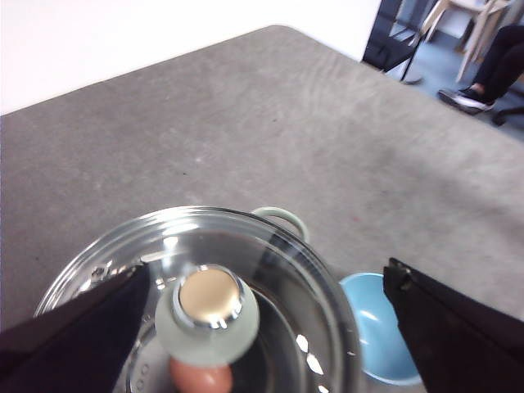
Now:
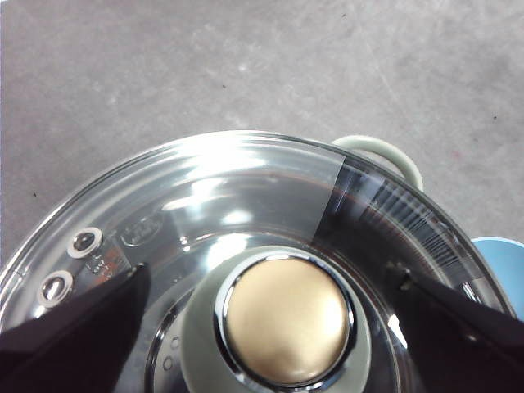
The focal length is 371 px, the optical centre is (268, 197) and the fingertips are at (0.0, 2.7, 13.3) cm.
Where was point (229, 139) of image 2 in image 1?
[185, 211]
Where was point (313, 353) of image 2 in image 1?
[220, 307]
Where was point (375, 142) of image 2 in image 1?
[279, 210]
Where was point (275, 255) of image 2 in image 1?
[206, 268]
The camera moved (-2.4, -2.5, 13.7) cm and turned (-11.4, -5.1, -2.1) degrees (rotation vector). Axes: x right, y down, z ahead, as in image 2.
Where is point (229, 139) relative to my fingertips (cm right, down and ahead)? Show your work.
In image 1: (185, 211)
Lens distortion: small
Without the rotation = (185, 211) rotated by (11.4, 5.1, 2.1) degrees = (219, 135)
Shift in x = 219 - 229 = -10 px
Pixels from centre = 219 - 268 = -49 px
Depth = (focal length × move right - pixels from centre × move ahead) / shift = (371 × (-2.4) - (-49) × 13.7) / (-10) = (-890.4 - (-671.3)) / (-10) = -219.1 / (-10) = 21.9 cm
Right of the camera = (x - centre x) × depth / focal length = (229 - 268) × 21.9 / 371 = -2.3 cm
Down from the camera = (y - centre y) × depth / focal length = (139 - 197) × 21.9 / 371 = -3.4 cm
From the fingertips = (right, down, depth) - fingertips = (-2.3, -3.4, 21.9) - (0.0, 2.7, 13.3) = (-2.3, -6.1, 8.6) cm
Would closing now pinch that exact spot? no
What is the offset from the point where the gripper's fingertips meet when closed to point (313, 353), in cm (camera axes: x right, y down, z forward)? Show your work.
In image 1: (220, 307)
Lens distortion: small
Without the rotation = (220, 307) rotated by (11.4, 5.1, 2.1) degrees = (252, 229)
Shift in y = 229 - 353 = -124 px
Pixels from centre = 229 - 197 = 32 px
Depth = (focal length × move down - pixels from centre × move ahead) / shift = (371 × (-2.5) - 32 × 13.7) / (-124) = (-927.5 - 438.4) / (-124) = -1365.9 / (-124) = 11.0 cm
Right of the camera = (x - centre x) × depth / focal length = (313 - 268) × 11.0 / 371 = 1.3 cm
Down from the camera = (y - centre y) × depth / focal length = (353 - 197) × 11.0 / 371 = 4.6 cm
From the fingertips = (right, down, depth) - fingertips = (1.3, 4.6, 11.0) - (0.0, 2.7, 13.3) = (1.3, 1.9, -2.3) cm
Would closing now pinch that exact spot? maybe
